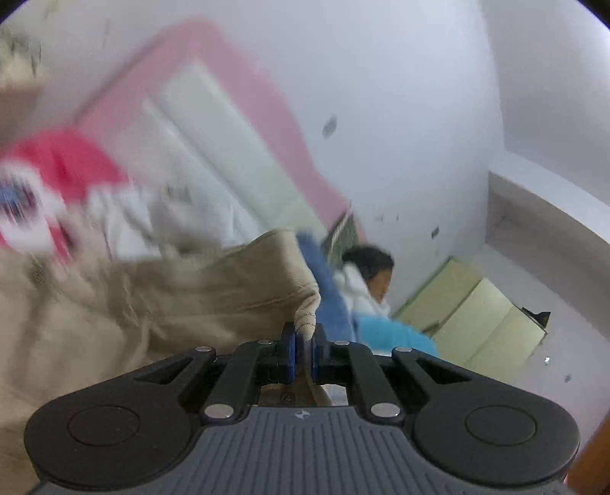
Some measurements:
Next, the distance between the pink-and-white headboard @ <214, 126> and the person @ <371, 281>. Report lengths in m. 0.786 m.
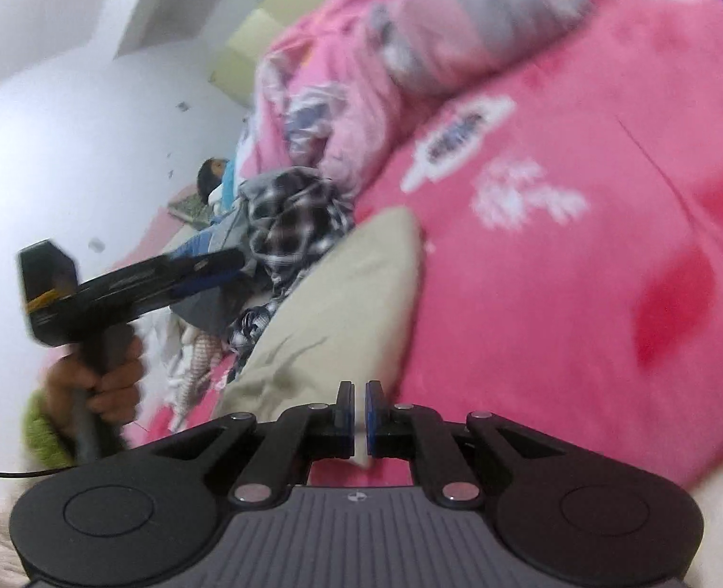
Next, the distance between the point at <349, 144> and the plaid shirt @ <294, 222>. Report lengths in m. 0.242 m.
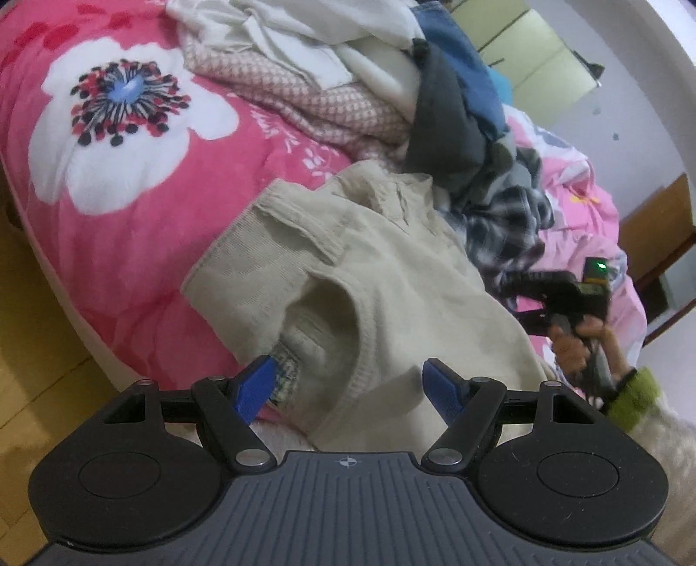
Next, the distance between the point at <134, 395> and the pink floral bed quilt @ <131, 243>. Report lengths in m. 0.127 m.
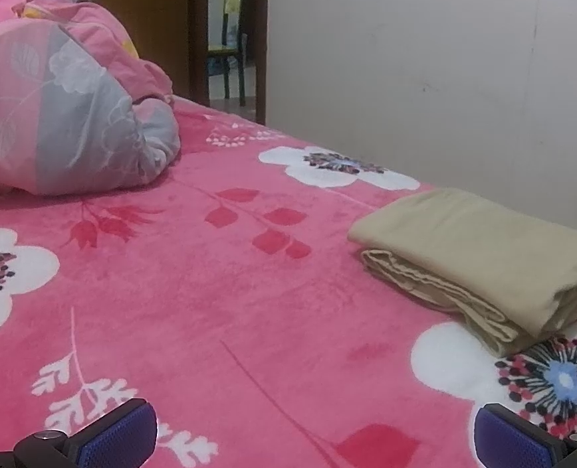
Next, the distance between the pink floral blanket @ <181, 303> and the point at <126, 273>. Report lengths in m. 0.091 m.
